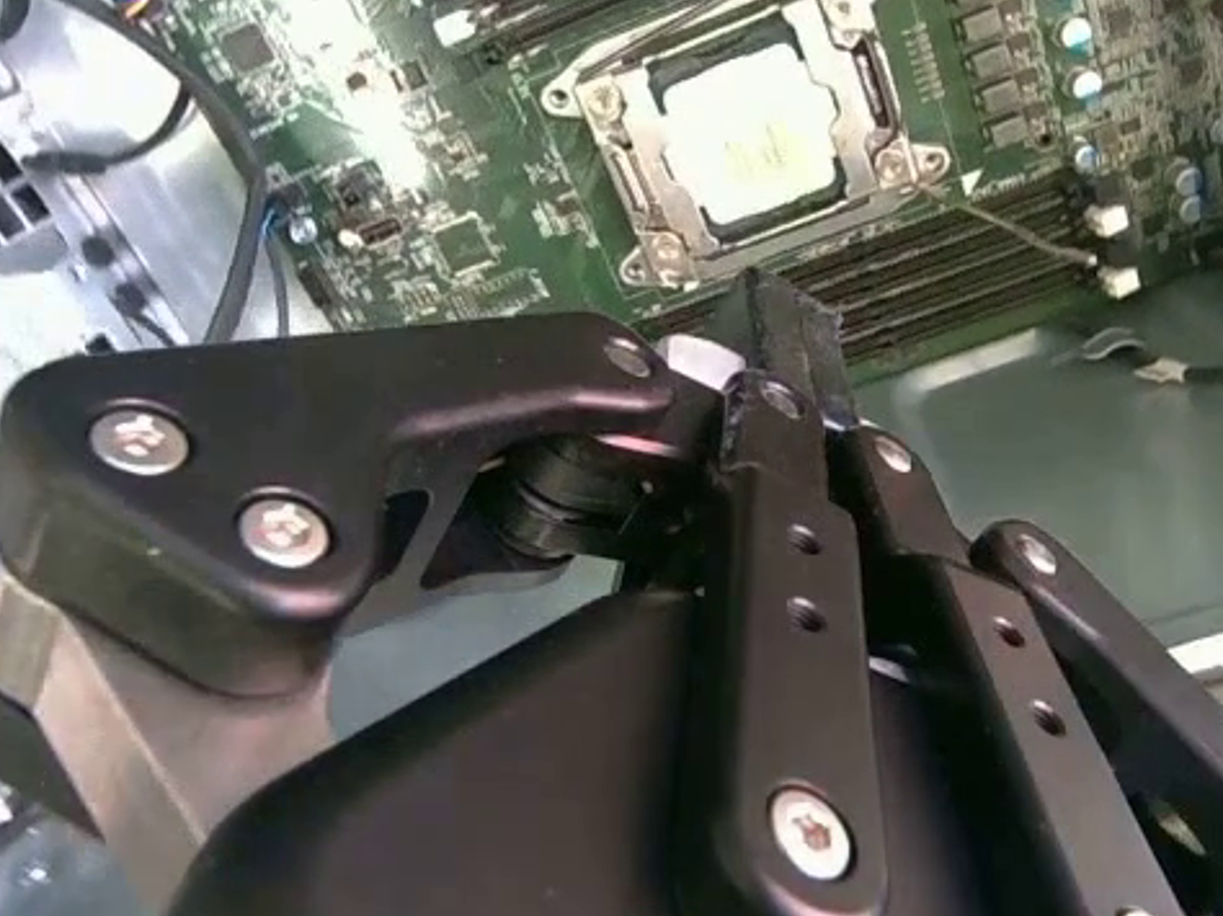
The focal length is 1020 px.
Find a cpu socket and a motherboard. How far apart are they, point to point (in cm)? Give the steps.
Cpu socket: at (741, 112), depth ~ 28.6 cm
Motherboard: at (958, 52), depth ~ 28.7 cm
Offset across the image ~ 6.3 cm
Depth offset = 28.7 - 28.6 = 0.1 cm
Total distance = sqrt(offset across the image**2 + depth offset**2) = sqrt(6.3**2 + 0.1**2) = 6.3 cm
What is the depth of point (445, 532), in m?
0.100
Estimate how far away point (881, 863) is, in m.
0.063
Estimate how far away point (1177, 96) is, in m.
0.294
